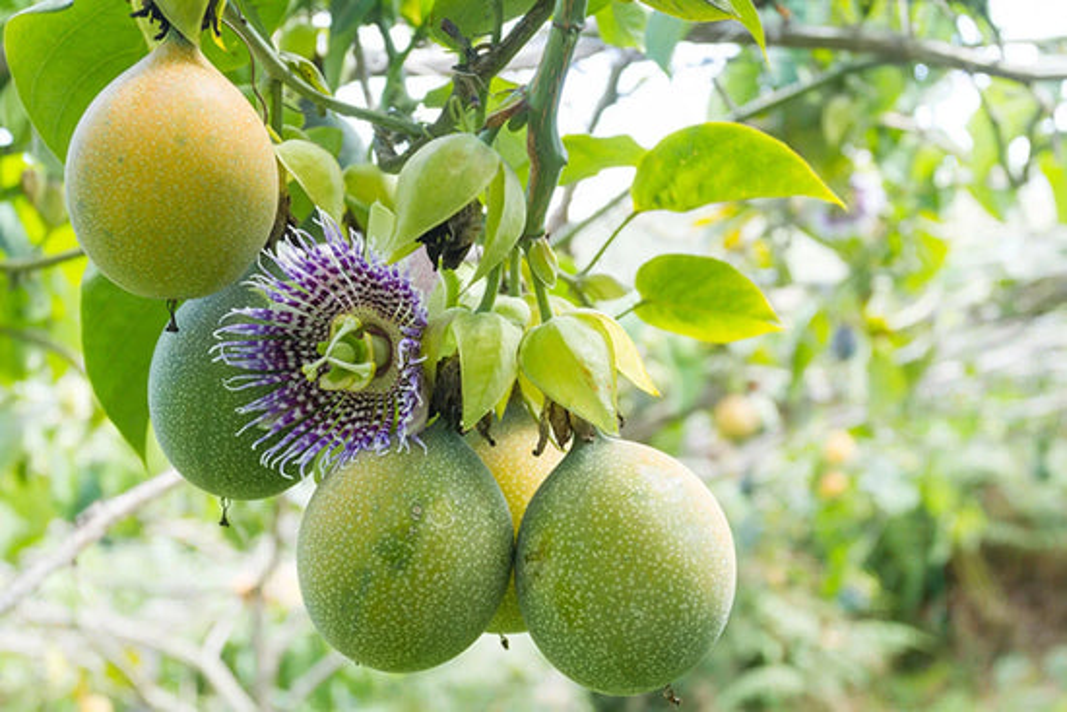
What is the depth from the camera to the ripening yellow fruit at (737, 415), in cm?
246.5
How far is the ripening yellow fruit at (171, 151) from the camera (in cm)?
35.9
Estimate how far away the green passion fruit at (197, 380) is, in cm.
43.4
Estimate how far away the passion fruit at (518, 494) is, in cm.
46.3
